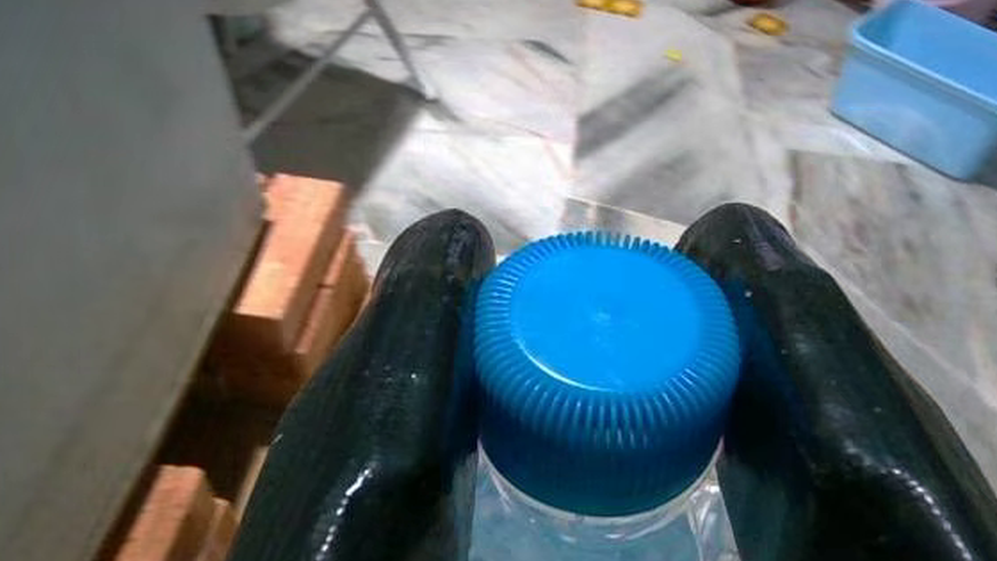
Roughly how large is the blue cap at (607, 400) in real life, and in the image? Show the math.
Real size ≈ 3.1 cm
Edge pixels: (607, 235), (607, 515)
Apparent size = 515 - 235 = 280 px
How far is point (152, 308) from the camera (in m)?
0.580
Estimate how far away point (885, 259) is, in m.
1.100
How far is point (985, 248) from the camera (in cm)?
113.4
